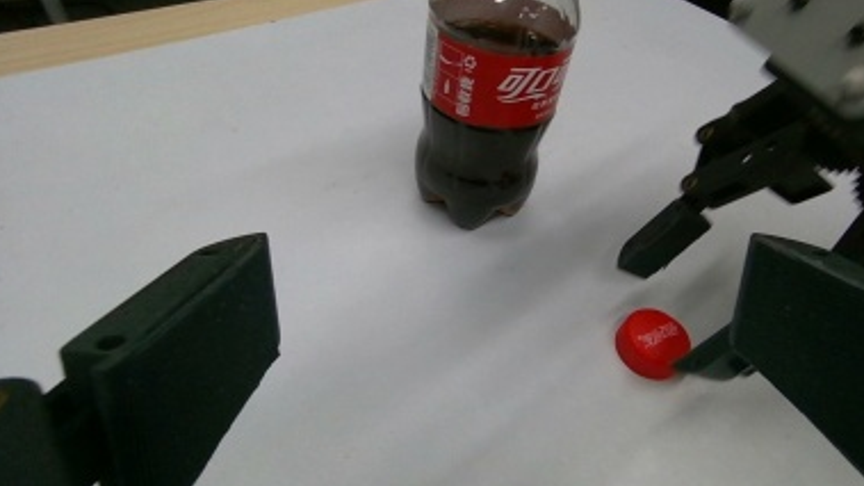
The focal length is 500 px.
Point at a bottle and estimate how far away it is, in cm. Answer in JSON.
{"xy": [502, 17], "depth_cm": 18.2}
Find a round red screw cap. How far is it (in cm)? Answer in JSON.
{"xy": [650, 334], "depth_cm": 21.6}
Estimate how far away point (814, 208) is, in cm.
31.2
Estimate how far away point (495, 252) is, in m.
0.247
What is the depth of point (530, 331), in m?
0.219
